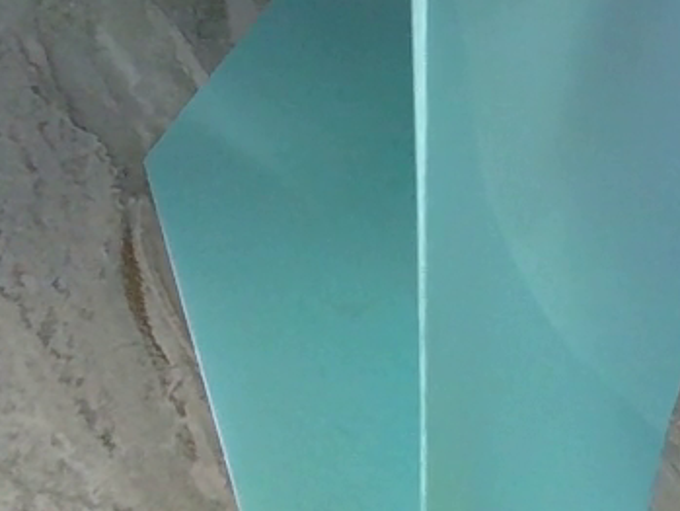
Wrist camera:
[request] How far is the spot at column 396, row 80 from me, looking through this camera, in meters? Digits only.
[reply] 0.143
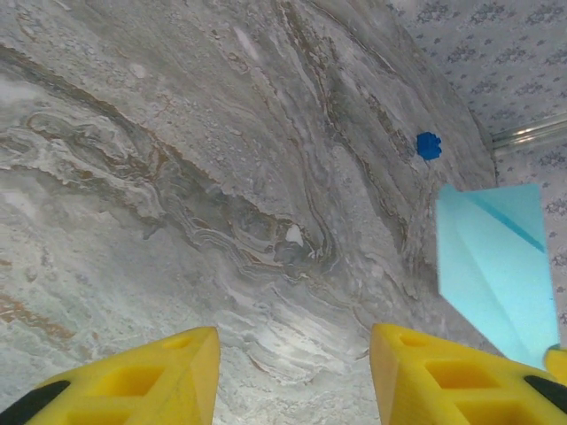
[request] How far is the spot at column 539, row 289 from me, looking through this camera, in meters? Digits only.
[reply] 0.278
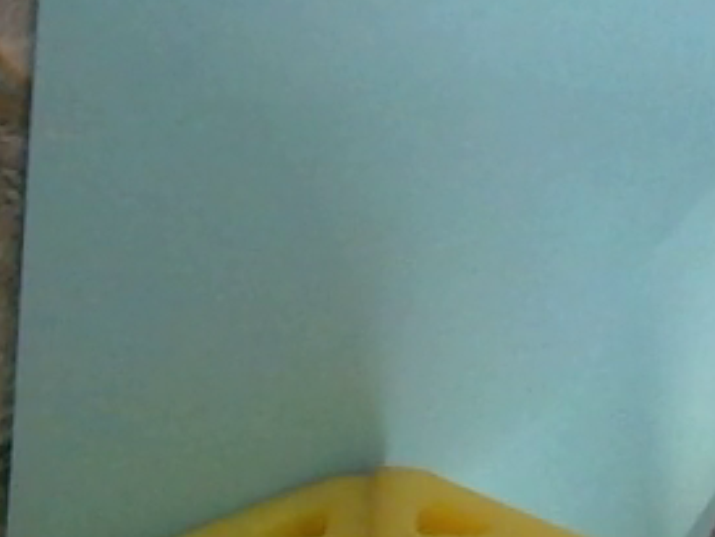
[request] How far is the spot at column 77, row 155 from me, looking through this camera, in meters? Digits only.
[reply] 0.061
